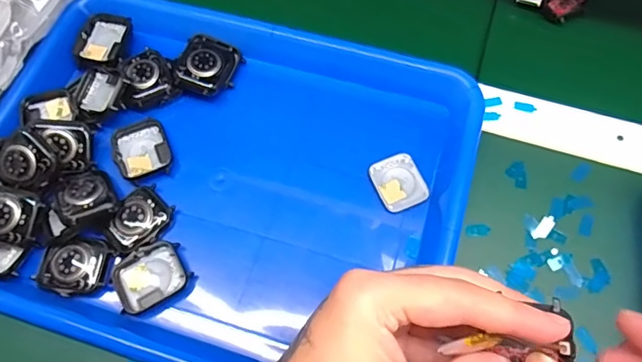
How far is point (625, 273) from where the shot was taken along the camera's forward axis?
31.7 cm

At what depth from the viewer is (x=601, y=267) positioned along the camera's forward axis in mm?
320

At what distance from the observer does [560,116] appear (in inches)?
14.46

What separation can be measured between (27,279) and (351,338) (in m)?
0.237

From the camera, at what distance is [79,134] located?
0.339m

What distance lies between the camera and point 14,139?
32.5 centimetres

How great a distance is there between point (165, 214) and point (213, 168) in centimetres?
4.6

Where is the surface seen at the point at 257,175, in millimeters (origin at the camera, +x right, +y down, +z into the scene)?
(-46, -4, 349)

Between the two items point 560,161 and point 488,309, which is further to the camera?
point 560,161

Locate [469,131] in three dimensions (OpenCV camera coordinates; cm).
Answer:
(10.2, -3.4, 33.0)

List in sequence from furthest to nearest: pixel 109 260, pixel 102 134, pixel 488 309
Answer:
1. pixel 102 134
2. pixel 109 260
3. pixel 488 309

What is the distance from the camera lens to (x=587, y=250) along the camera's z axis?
1.066 feet

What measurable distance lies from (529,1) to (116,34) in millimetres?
341

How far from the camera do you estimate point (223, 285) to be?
319 millimetres

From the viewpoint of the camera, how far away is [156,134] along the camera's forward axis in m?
0.356

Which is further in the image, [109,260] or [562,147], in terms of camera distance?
[562,147]

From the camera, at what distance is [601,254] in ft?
1.062

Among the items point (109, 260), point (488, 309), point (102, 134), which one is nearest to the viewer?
point (488, 309)

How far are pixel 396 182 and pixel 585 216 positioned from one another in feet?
0.435

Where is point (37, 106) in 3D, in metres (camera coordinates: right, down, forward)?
(-0.208, -0.054, 0.351)

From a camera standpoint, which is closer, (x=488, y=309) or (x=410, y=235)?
(x=488, y=309)

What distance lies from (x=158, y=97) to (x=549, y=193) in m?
0.293

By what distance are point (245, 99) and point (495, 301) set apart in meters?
0.248
